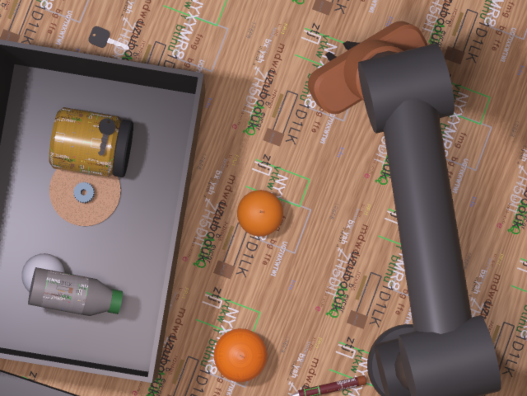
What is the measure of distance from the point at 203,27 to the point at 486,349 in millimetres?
703

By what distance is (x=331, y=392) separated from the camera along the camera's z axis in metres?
2.188

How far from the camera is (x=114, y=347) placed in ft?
7.191

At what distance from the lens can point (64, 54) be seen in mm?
2049

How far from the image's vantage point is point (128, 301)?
2196 mm

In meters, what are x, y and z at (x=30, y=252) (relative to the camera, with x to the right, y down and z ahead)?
(-0.304, 0.071, 2.198)

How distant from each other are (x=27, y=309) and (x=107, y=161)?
22.9 centimetres

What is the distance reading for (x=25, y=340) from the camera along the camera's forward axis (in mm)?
2190

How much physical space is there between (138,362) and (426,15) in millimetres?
595

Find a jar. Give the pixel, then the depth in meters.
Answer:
(86, 142), 2.127 meters

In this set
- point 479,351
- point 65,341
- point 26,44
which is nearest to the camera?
point 479,351

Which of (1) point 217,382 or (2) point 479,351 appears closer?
(2) point 479,351

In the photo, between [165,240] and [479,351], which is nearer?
[479,351]

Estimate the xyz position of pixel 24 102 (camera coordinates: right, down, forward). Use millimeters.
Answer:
(-315, -125, 2212)

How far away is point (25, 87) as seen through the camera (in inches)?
87.12

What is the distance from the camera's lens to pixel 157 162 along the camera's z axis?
221.0 cm

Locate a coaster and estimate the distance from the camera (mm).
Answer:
[89,209], 2200 mm

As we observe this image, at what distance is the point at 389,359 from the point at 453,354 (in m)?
0.341

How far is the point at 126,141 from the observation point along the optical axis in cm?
213.2
